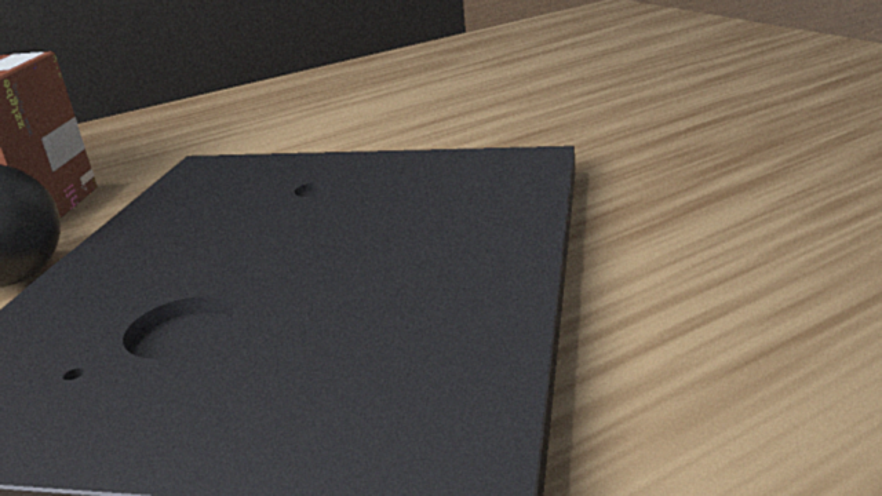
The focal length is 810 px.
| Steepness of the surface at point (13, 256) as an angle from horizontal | 76 degrees |
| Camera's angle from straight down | 62 degrees |
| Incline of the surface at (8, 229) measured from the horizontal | 78 degrees |
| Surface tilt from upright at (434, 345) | 90 degrees |
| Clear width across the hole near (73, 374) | 5mm |
